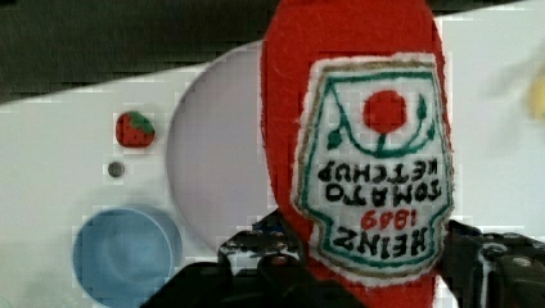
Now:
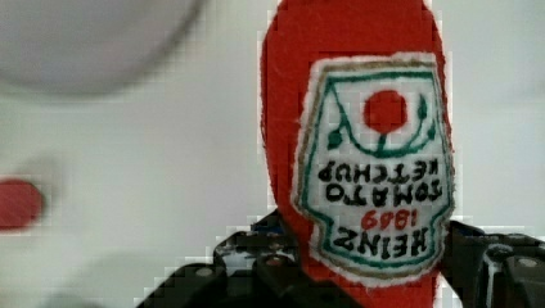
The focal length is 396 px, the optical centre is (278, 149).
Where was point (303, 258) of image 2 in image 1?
moved
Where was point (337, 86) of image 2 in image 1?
moved
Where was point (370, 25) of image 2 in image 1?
moved
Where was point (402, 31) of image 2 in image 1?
moved
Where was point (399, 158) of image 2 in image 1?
moved
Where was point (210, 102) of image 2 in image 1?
out of view
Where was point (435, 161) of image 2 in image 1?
moved
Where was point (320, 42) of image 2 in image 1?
moved
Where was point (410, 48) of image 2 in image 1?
moved
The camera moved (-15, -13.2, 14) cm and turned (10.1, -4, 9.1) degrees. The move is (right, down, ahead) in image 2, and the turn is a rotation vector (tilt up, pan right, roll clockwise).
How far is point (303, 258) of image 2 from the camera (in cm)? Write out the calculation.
Same point in image 1: it moved, so can't triangulate
Estimated depth ≈ 13.0 cm
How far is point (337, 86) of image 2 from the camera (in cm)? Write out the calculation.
Same point in image 1: it moved, so can't triangulate
Estimated depth ≈ 12.1 cm
